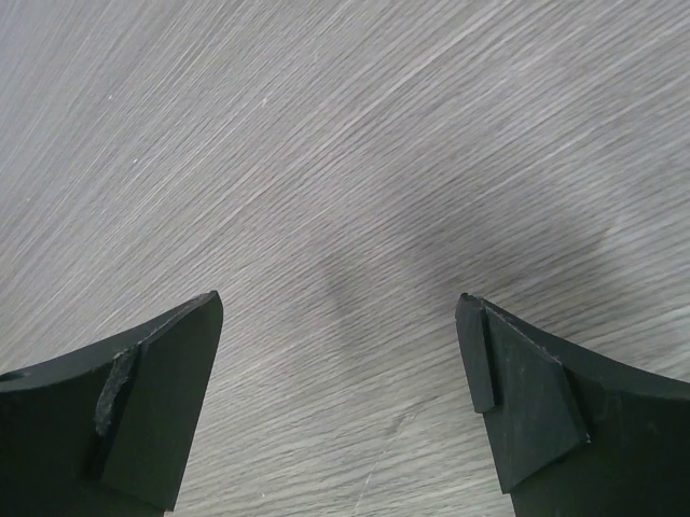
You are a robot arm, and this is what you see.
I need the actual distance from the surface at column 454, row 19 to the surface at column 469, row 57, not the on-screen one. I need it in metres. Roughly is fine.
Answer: around 0.02 meters
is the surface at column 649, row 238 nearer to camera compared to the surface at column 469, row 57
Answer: yep
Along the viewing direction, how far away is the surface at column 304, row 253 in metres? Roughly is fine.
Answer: around 0.22 meters
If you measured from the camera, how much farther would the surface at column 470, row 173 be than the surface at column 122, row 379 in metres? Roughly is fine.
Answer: around 0.09 meters
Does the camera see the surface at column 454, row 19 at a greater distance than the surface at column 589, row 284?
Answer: yep
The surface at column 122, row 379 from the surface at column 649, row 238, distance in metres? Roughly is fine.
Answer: around 0.16 meters
